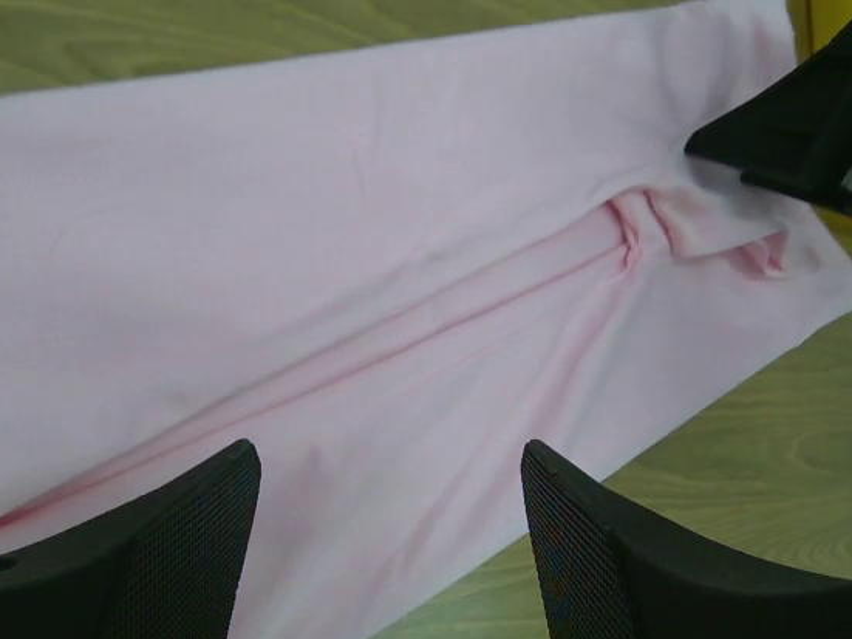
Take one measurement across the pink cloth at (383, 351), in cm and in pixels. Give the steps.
Physical span ~ 24.2 cm
Edges: (342, 55), (418, 604)
Apparent span = sqrt((418 - 342)**2 + (604 - 55)**2) = 554 px
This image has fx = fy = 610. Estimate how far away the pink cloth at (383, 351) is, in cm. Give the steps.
Distance from the camera = focal length * physical span / apparent span = 610 * 24.2 / 554 = 26.6 cm
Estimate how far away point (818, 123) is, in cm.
29.1
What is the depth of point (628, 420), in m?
0.330
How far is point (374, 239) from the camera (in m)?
0.265
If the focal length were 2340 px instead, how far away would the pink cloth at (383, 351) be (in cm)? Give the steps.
Distance from the camera = focal length * physical span / apparent span = 2340 * 24.2 / 554 = 102.2 cm
